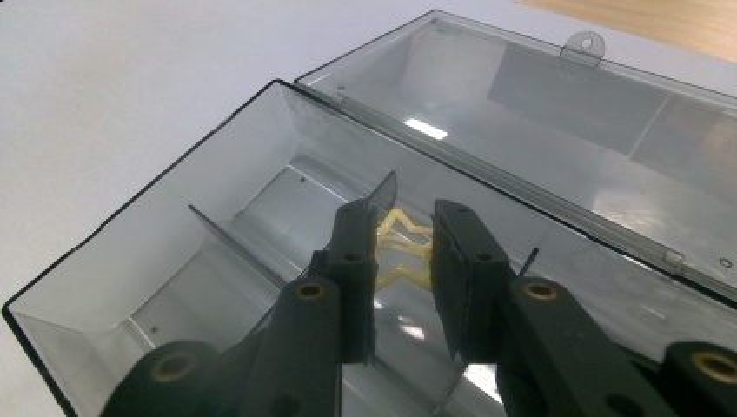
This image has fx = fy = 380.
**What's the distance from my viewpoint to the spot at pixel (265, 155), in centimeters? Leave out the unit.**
17.1

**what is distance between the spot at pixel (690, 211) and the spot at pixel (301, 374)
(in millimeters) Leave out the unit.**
167

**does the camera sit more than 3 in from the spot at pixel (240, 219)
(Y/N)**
Y.

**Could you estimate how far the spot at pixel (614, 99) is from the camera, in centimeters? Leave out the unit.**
18.0

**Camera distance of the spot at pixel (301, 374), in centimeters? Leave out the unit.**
5.1

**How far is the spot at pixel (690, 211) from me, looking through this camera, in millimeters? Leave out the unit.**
146

